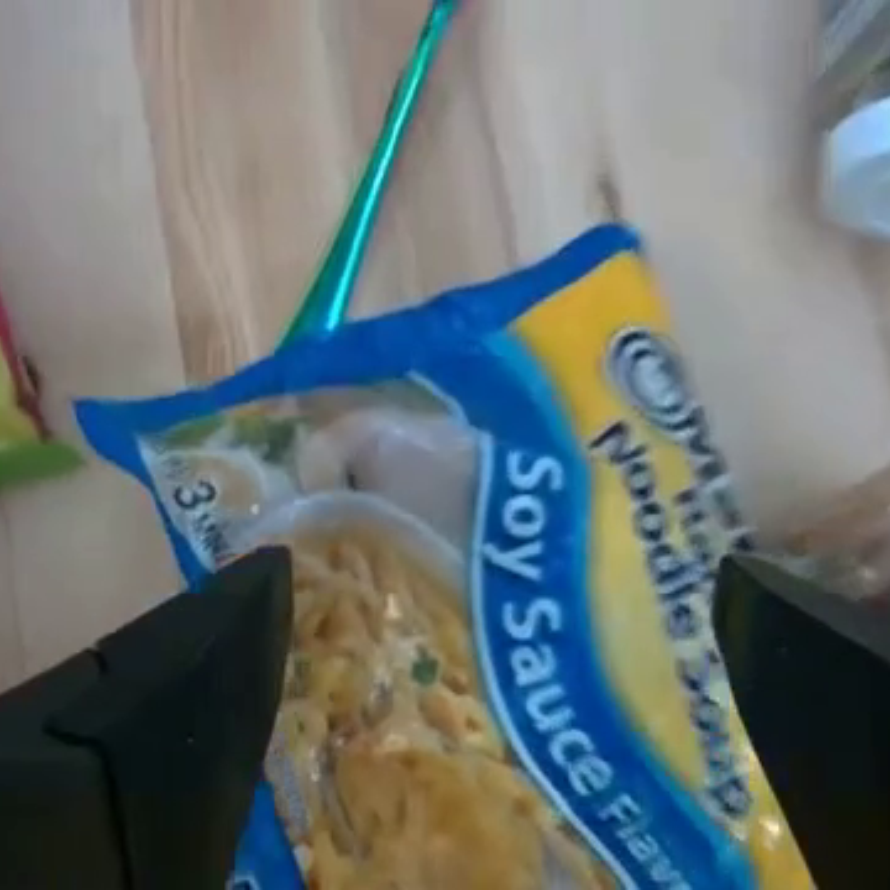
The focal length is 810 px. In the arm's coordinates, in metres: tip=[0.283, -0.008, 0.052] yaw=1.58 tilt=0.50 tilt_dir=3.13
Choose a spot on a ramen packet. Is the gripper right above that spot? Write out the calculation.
Ramen packet: at (463, 446)
Going straight down, the gripper lands at: (502, 582)
Offset right in the picture ≈ -0.006 m
Offset up in the picture ≈ 0.021 m
Picture right, in the arm's axes = (cos(yaw), sin(yaw)) = (cos(1.58), sin(1.58)) = (-0.009, 1.000)
Picture up, in the arm's axes = (-sin(yaw), cos(yaw)) = (-1.000, -0.009)
Move = offset right × picture right + offset up × picture up = -0.006 × (-0.009, 1.000) + 0.021 × (-1.000, -0.009) = (-0.021, -0.006) m
New position = tip + move = (0.283, -0.008) + (-0.021, -0.006) = (0.262, -0.014) m
Distance to move = √((-0.021)² + (-0.006)²) = 0.022 m
Lined up (within 0.02 m)? 0.022 ≥ 0.02, so no
